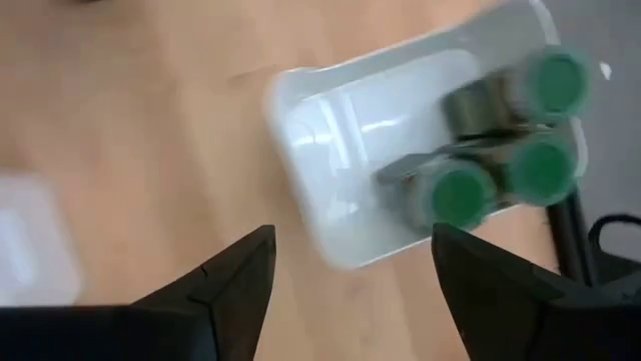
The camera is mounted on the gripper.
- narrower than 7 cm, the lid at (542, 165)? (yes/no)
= Yes.
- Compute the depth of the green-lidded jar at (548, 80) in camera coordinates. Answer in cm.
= 19.1
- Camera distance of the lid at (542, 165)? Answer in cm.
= 19.3
